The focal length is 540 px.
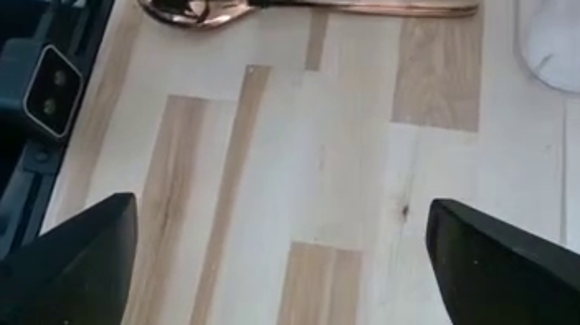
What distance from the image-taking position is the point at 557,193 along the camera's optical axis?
0.945 ft

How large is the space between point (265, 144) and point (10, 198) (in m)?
0.160

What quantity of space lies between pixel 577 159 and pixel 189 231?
208 millimetres

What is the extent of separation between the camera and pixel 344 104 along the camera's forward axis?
31.2cm

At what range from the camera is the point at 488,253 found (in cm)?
8.9

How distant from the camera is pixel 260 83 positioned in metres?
0.320

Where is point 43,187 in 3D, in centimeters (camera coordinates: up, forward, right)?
(-1.5, 30.9, -14.8)

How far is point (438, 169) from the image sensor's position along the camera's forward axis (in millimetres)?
296

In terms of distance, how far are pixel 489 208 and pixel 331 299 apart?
94mm

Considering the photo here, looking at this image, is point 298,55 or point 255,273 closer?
point 255,273

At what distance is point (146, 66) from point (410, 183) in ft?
0.570

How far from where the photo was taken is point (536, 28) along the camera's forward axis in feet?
1.045

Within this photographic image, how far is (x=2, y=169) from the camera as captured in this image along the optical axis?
0.380 m

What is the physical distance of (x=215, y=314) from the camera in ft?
0.917

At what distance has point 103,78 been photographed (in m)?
0.328

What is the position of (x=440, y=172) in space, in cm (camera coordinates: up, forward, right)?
(-0.5, 29.6, 7.9)

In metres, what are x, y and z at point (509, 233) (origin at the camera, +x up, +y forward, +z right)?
(-0.011, 0.092, 0.035)

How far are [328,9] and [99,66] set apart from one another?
0.491 feet

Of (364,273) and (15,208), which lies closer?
(364,273)

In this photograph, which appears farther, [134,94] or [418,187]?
[134,94]

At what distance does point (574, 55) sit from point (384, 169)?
126 mm
